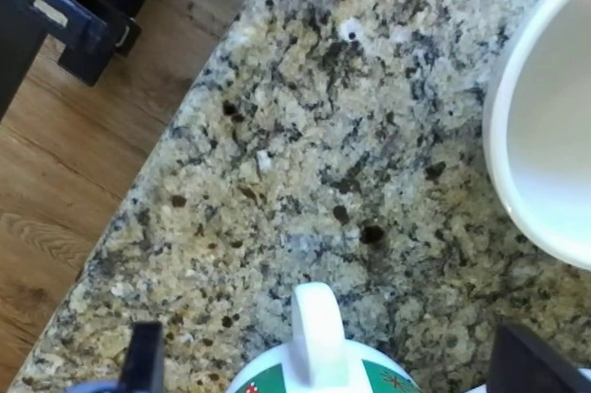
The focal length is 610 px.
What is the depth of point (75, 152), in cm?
117.0
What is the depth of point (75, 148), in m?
1.17
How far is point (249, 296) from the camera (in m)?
0.33
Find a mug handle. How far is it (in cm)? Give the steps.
Pixel: (318, 335)
Edge pixels: (315, 282), (322, 387)
Size in pixels = sqrt((322 - 315)^2 + (387 - 282)^2) = 105 px
Actual size ≈ 4.9 cm
Depth = focal length * actual size / size in pixels = 610 * 4.9 / 105 = 28.5 cm
